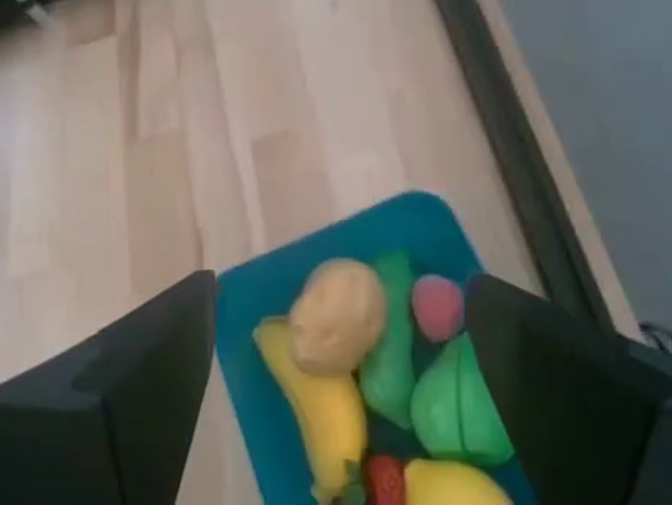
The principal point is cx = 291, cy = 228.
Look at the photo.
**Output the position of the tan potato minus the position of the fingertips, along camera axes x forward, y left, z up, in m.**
[0.118, -0.011, -0.021]

